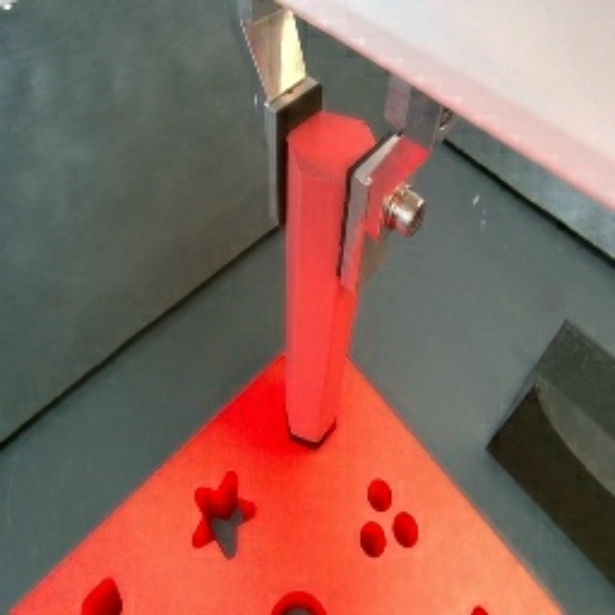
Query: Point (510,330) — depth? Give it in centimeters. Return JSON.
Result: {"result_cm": 34.8}
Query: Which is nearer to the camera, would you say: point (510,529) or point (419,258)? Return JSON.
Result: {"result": "point (510,529)"}
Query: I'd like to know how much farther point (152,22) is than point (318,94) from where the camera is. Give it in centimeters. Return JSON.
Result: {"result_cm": 19.3}
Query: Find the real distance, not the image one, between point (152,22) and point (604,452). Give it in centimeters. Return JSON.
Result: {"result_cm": 45.4}
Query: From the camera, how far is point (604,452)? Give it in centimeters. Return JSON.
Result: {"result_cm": 28.8}
